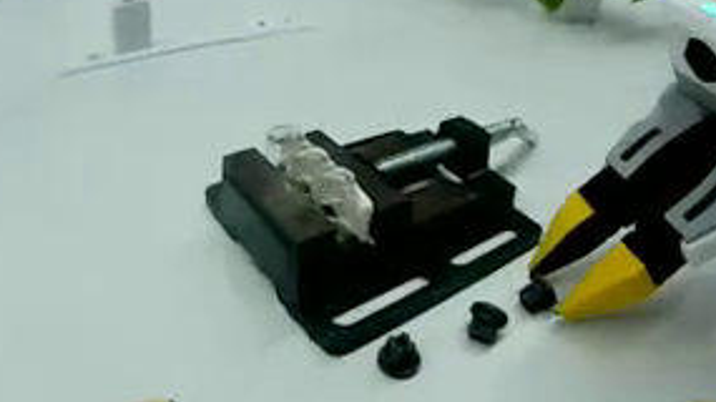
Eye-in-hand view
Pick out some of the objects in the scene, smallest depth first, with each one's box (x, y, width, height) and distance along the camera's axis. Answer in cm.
1. small black knob: [377, 332, 45, 47]; 21.3 cm
2. small black knob: [467, 302, 40, 45]; 23.5 cm
3. clear plastic part: [309, 166, 65, 75]; 23.9 cm
4. clear plastic part: [284, 143, 53, 45]; 24.8 cm
5. small black knob: [518, 279, 40, 35]; 25.6 cm
6. clear plastic part: [266, 126, 48, 42]; 25.6 cm
7. black bench vise: [206, 118, 334, 236]; 27.7 cm

